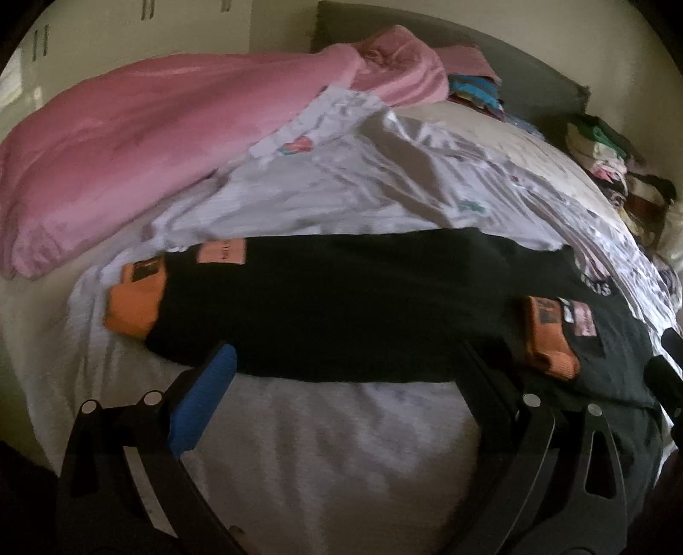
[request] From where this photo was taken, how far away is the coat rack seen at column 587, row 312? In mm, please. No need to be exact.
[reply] not in frame
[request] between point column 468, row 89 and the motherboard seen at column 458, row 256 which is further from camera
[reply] can't see any motherboard
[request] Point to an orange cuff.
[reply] column 135, row 301
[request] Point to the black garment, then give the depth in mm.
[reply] column 342, row 308, 189 millimetres
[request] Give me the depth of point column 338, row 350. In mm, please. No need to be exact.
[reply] roughly 168 millimetres
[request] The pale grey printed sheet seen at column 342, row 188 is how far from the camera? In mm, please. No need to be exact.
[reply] roughly 315 millimetres
